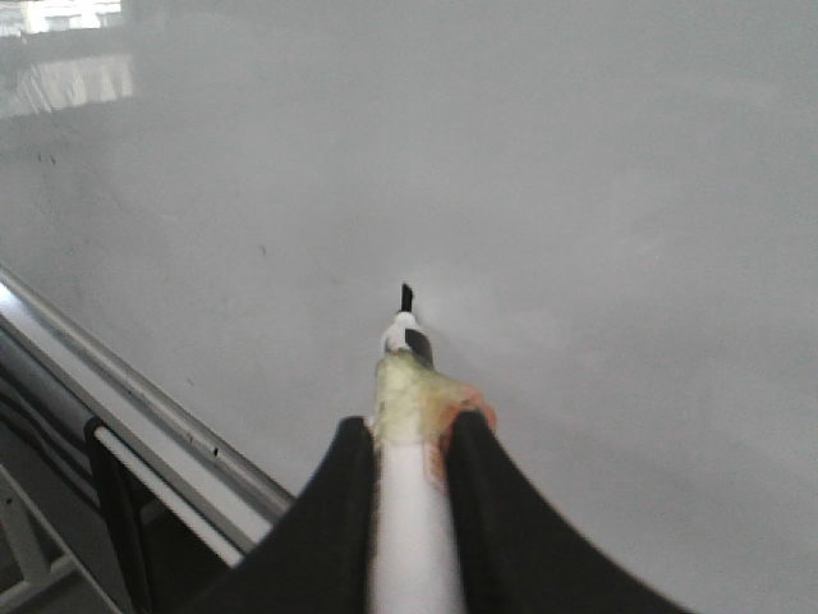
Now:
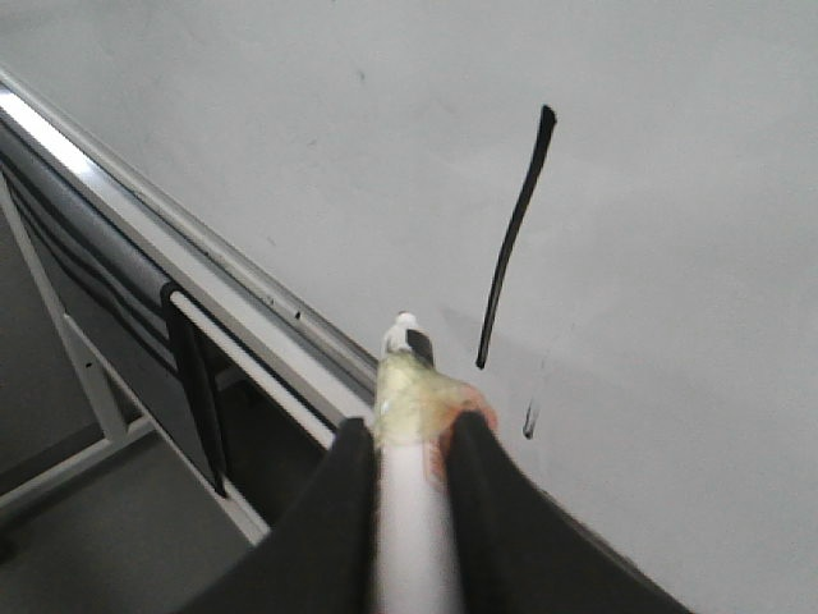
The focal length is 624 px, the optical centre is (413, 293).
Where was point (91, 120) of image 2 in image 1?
[23, 268]
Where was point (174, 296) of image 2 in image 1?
[98, 431]
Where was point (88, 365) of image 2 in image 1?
[9, 501]
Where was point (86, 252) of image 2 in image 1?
[11, 388]
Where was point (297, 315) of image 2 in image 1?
[215, 451]
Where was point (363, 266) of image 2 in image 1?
[271, 406]
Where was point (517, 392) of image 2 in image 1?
hidden
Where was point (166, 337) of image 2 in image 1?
[89, 472]
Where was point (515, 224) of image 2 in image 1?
hidden
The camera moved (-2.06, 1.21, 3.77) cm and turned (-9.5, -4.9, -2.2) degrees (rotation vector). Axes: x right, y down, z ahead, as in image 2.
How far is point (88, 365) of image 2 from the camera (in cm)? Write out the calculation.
Same point in image 1: (9, 501)
Lens distortion: small
Without the rotation = (9, 501) rotated by (9.5, 4.9, 2.2) degrees = (89, 371)
Disparity in y = 371 - 365 = 6 px, too small to triangulate
Depth by eye: about 102.9 cm
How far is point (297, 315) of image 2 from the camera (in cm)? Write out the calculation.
Same point in image 1: (215, 451)
Lens distortion: small
Without the rotation = (215, 451) rotated by (9.5, 4.9, 2.2) degrees = (273, 336)
Disparity in x = 273 - 297 = -24 px
Pixels from centre = 273 - 413 = -140 px
Depth = (focal length * move right - pixels from centre * move ahead) / disparity = (624 * (-2.06) - (-140) * 3.77) / (-24) = (-1285.44 - (-527.8)) / (-24) = -757.64 / (-24) = 31.6 cm
